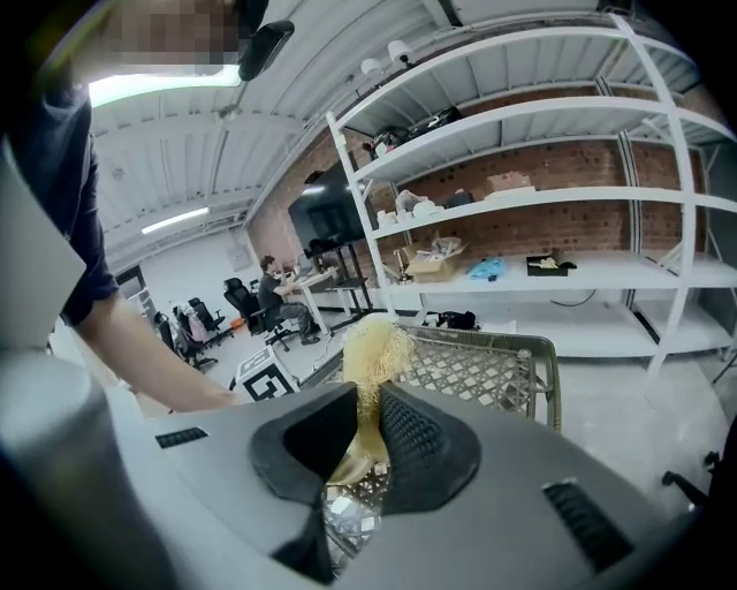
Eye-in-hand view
The distance from the scrubber at 374,353 to the spot at pixel 280,405 is 6.0 cm.
Relative to the camera, the scrubber at 374,353 sits at a depth of 10.4 cm.
The spot at pixel 491,405 is at a depth of 26.9 cm.
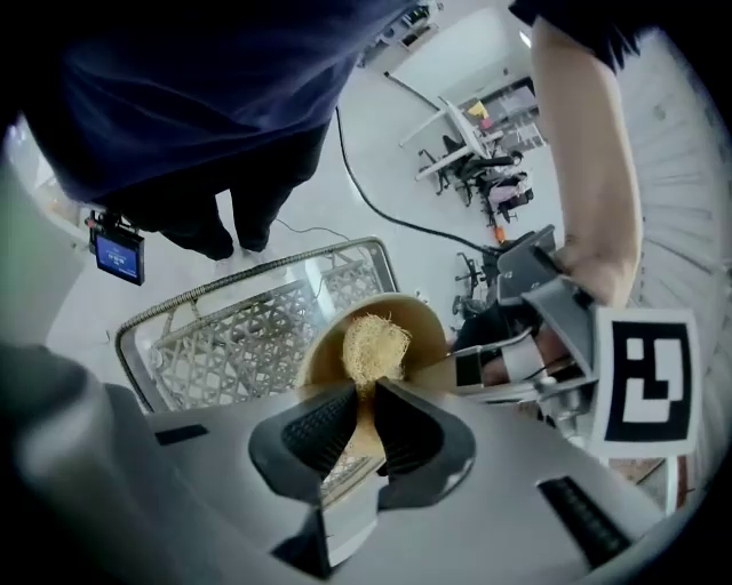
The distance from the spot at pixel 470,303 to the straw-coloured scrubber at 373,346 is 198.3 cm.
Relative to the camera, the straw-coloured scrubber at 373,346 sits at a depth of 11.2 cm.
The spot at pixel 452,293 is at a depth of 179.1 cm.
